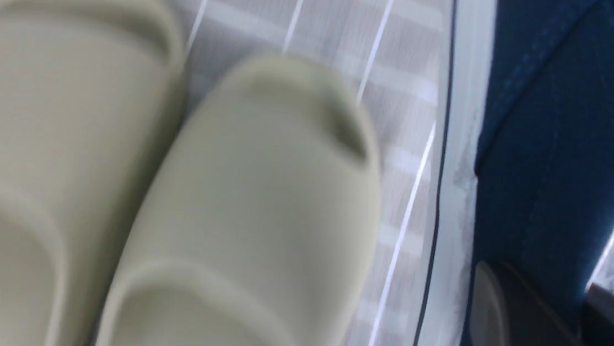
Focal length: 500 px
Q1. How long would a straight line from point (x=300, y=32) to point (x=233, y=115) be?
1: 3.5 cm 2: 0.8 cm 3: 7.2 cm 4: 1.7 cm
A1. 3

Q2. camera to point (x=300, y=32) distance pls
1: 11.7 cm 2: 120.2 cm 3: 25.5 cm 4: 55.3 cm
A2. 3

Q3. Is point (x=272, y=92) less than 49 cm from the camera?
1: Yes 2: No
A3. 1

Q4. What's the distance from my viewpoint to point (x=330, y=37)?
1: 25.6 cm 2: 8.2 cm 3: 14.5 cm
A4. 1

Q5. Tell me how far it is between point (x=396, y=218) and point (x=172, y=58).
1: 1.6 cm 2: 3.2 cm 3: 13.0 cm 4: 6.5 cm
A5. 3

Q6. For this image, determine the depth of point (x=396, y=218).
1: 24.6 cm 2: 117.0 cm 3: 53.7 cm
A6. 1

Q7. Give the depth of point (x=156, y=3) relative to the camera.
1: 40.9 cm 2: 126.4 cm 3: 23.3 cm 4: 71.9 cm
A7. 3

